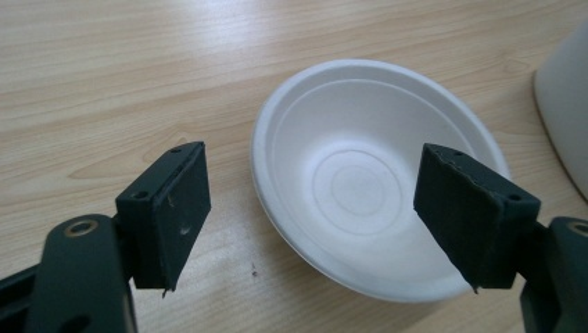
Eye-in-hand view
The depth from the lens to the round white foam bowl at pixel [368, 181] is 19.1 centimetres.
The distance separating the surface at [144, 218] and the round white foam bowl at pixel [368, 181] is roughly 14.5 centimetres.
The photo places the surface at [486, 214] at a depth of 7.5 centimetres.
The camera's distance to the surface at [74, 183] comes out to 16.5 centimetres.
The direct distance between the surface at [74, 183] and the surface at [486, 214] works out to 19.2 centimetres.
